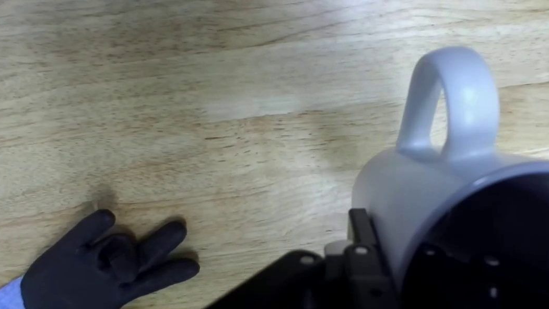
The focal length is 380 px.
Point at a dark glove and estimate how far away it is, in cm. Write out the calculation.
Pixel: (89, 275)
Opposite edges: (21, 280), (185, 280)
Apparent size = 185 - 21 = 164 px
True size ~ 13.2 cm
Distance = focal length * true size / apparent size = 380 * 13.2 / 164 = 30.6 cm
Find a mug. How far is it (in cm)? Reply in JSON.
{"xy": [537, 209], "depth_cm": 15.3}
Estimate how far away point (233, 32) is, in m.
0.280
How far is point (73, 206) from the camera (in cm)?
31.2
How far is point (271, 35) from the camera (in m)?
0.281
